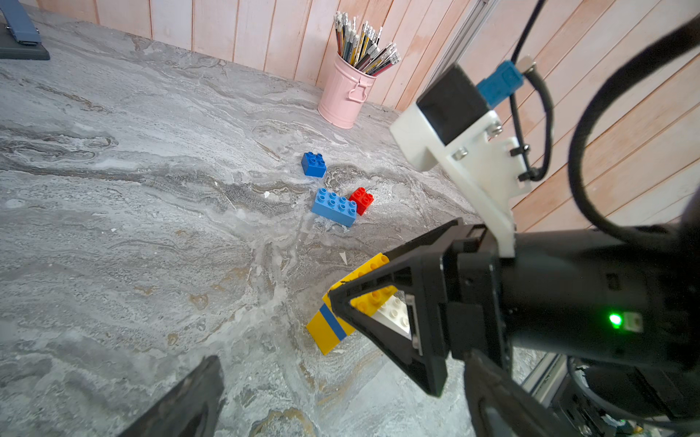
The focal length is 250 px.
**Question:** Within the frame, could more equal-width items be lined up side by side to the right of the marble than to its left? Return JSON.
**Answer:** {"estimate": "yes"}

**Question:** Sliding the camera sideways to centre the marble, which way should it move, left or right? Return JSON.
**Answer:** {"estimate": "left"}

